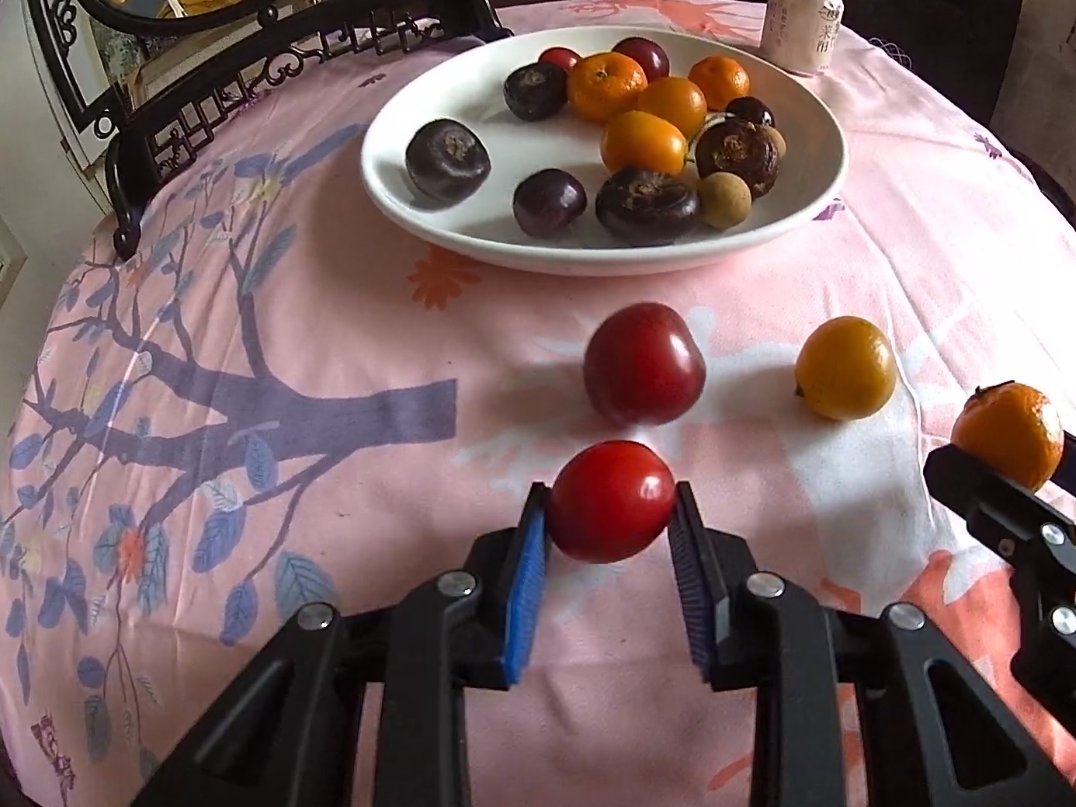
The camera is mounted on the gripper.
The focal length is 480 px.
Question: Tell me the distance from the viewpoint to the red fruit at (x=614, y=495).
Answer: It's 104 mm away.

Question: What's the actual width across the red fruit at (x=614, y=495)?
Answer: The red fruit at (x=614, y=495): about 32 mm.

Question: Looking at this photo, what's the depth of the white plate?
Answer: The camera is 261 mm from the white plate.

